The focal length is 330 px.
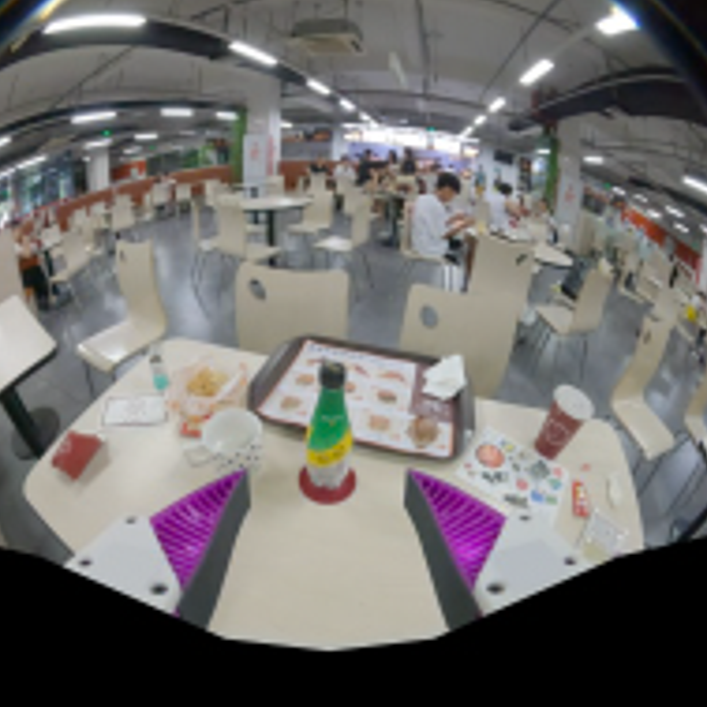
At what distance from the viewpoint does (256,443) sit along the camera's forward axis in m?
0.437

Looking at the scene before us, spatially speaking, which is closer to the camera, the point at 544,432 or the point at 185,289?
the point at 544,432

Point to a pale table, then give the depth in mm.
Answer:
(323, 592), 325 mm

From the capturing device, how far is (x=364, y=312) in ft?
7.939

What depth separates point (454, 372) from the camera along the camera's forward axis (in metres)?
0.664

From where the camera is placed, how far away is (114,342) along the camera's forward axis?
3.885ft

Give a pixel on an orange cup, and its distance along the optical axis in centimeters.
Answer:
(562,424), 47.0 centimeters

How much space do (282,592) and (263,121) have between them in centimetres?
628.4

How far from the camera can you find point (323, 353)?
749mm

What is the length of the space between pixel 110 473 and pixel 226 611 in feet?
1.038

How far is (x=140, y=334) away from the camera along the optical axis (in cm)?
125.4

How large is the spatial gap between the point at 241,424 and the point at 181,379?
6.73 inches

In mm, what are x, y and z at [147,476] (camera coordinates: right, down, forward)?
(-333, 204, 429)

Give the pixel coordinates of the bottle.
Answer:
(331,428)

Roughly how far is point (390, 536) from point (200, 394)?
41.9 centimetres

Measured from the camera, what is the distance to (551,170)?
14.109 feet

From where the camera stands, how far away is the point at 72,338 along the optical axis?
6.417 ft

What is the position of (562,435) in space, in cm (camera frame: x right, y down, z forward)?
(37.5, 14.4, 47.8)

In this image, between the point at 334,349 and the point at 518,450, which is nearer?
the point at 518,450

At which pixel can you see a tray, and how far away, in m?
[357, 398], 0.628 m

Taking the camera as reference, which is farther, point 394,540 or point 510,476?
point 510,476
